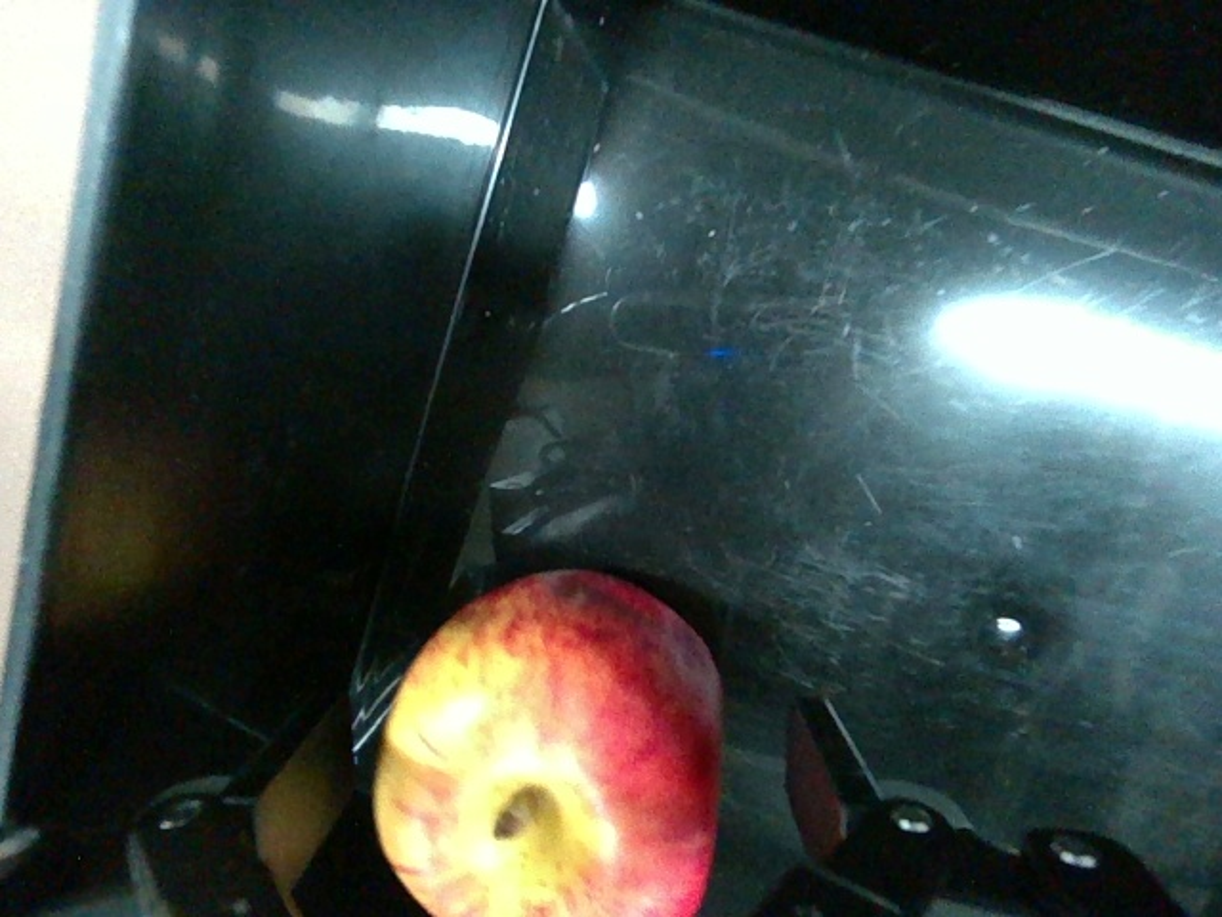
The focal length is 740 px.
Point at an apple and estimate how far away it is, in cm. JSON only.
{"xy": [548, 774], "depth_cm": 12.8}
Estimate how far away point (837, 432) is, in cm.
17.2
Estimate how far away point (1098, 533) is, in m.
0.166
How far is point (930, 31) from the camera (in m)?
0.139
